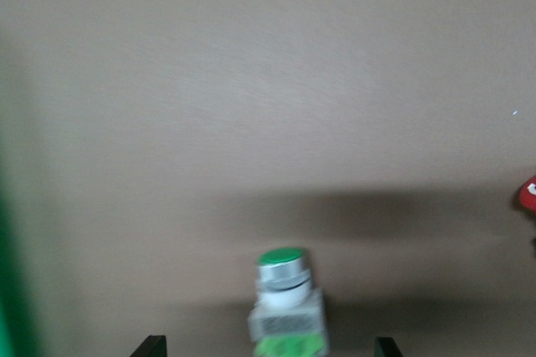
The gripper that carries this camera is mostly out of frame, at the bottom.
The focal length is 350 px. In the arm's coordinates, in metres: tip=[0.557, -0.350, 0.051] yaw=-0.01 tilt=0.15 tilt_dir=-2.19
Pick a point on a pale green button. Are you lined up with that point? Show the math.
Pale green button: at (287, 308)
Where the gripper would land: (279, 313)
Gap right in the picture ≈ 0.004 m
Gap up in the picture ≈ 0.002 m
Picture right, in the arm's axes = (cos(yaw), sin(yaw)) = (cos(-0.01), sin(-0.01)) = (1.000, -0.010)
Picture up, in the arm's axes = (-sin(yaw), cos(yaw)) = (0.010, 1.000)
Move = gap right × picture right + gap up × picture up = 0.004 × (1.000, -0.010) + 0.002 × (0.010, 1.000) = (0.004, 0.002) m
New position = tip + move = (0.557, -0.350) + (0.004, 0.002) = (0.561, -0.348) m
Distance to move = √(0.004² + 0.002²) = 0.004 m
Lined up (within 0.02 m)? 0.004 < 0.02, so yes
